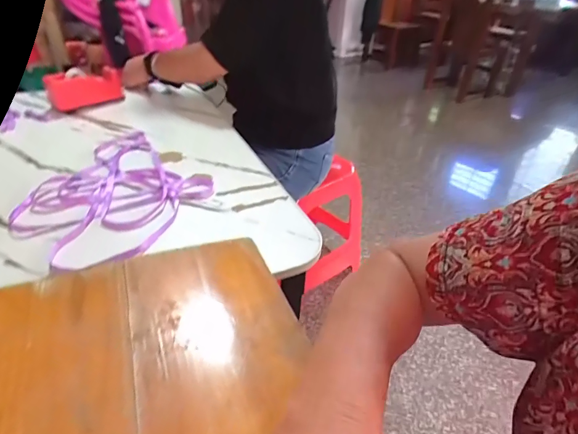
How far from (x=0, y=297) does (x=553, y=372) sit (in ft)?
1.454

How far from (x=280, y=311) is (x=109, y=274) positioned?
0.176 meters

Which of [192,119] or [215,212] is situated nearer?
[215,212]

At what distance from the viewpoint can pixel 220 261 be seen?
413 millimetres

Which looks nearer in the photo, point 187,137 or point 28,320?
point 28,320

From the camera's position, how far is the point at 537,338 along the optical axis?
0.807 ft

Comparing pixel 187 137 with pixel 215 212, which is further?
pixel 187 137

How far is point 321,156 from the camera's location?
1.015m

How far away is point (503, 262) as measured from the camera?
0.245m

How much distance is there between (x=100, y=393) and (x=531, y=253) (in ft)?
1.033

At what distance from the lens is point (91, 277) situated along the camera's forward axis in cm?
37.9

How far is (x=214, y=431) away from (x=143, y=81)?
928 mm

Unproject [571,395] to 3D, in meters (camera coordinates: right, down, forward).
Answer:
(0.167, 0.106, 0.226)

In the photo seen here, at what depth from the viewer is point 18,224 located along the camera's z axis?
528mm

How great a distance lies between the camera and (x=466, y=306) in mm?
269

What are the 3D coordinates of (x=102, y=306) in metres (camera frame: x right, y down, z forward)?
(-0.171, 0.082, 0.351)

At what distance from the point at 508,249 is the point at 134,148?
0.662 metres

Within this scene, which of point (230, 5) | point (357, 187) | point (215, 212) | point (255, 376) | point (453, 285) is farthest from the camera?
point (357, 187)

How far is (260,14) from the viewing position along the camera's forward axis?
879 mm

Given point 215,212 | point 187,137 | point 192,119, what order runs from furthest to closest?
point 192,119 > point 187,137 > point 215,212

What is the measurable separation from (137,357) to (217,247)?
15.0 cm

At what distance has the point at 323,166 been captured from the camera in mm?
1044

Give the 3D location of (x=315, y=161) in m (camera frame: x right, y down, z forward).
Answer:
(0.069, -0.148, 1.012)
